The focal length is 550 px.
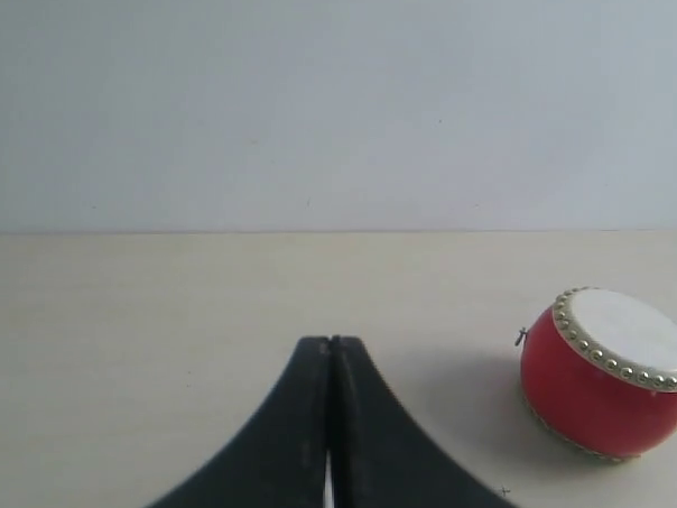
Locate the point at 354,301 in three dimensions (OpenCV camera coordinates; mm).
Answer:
(18, 52, 614)

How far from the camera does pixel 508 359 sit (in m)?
0.579

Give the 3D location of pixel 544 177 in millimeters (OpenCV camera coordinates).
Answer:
(283, -105, 765)

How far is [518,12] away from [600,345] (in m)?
0.370

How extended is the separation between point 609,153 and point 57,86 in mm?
686

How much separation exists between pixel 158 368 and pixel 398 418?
1.451 ft

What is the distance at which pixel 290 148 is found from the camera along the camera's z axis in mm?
632

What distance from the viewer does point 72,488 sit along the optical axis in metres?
0.389

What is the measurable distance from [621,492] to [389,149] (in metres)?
0.414

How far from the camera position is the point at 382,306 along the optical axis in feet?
2.019

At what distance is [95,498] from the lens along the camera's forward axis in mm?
387

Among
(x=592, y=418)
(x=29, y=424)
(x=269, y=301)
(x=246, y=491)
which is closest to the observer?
(x=246, y=491)

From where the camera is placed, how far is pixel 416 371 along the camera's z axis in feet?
1.771

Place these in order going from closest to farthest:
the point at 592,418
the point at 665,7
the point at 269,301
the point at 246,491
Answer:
the point at 246,491 < the point at 592,418 < the point at 269,301 < the point at 665,7

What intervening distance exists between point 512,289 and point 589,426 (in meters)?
0.241

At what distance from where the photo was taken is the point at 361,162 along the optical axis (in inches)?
26.29

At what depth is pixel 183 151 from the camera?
601 millimetres

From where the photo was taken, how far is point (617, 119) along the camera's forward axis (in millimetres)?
733

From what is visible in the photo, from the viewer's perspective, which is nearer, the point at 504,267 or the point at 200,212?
the point at 200,212

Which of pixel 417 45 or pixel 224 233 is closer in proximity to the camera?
pixel 417 45

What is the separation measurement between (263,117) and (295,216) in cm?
14.4

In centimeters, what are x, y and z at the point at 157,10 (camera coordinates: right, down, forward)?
(-16.8, -22.6, 50.4)

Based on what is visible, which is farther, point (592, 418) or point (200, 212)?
point (200, 212)
